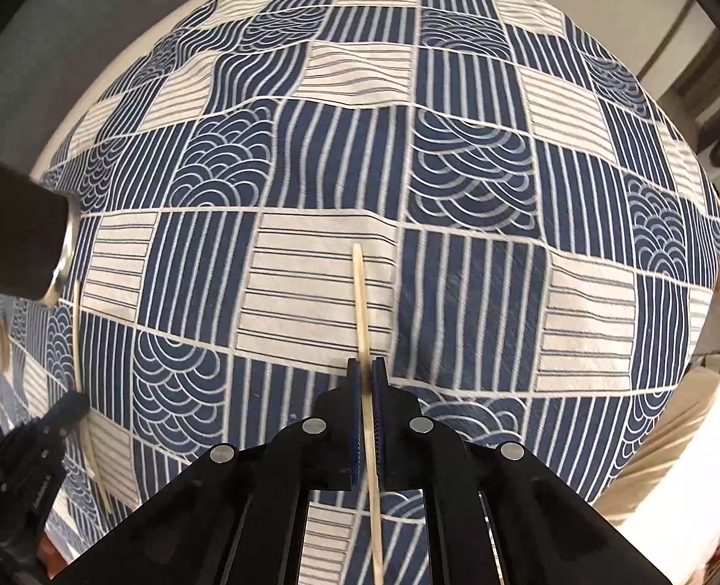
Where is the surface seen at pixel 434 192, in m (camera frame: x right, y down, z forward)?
(0.028, -0.037, 0.103)

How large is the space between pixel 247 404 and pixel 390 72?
0.520ft

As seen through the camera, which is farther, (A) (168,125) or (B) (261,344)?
(A) (168,125)

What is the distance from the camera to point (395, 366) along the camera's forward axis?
0.323 feet

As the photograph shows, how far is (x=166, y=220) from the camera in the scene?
11.4 cm

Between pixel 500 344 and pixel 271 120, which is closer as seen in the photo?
pixel 500 344

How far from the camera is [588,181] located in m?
0.098

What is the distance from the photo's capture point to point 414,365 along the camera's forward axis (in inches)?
3.83

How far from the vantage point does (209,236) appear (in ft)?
0.361

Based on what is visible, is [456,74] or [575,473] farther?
[456,74]

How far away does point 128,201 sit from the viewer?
0.393 feet

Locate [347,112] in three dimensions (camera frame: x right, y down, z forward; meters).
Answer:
(-0.005, -0.078, 0.111)

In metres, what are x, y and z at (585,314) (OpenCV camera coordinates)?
(0.088, 0.008, 0.091)

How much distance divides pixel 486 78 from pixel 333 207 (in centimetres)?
10.5

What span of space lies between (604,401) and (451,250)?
0.304 feet

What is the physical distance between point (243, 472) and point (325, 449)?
2.3 centimetres

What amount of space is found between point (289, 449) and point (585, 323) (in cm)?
11.2

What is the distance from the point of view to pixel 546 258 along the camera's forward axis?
9.6 centimetres

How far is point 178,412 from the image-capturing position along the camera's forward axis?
0.101 meters

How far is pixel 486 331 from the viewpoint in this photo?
0.095 m

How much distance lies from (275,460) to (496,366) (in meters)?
0.076
